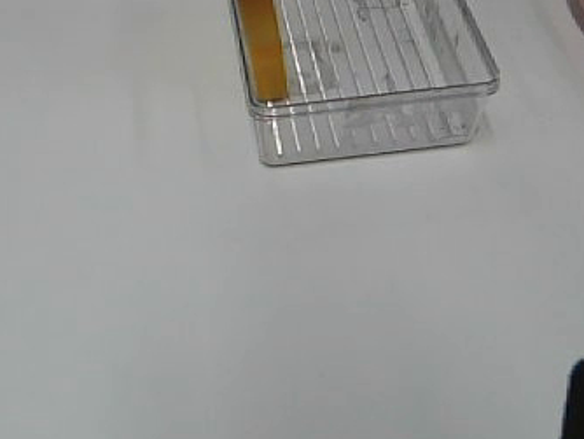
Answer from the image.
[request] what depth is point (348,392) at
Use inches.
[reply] about 15.6 inches
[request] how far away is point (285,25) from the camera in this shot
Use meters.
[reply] about 0.563 meters
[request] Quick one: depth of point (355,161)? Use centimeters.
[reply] about 48.8 centimeters
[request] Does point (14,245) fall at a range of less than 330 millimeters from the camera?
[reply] no
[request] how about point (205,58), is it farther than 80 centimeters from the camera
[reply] no
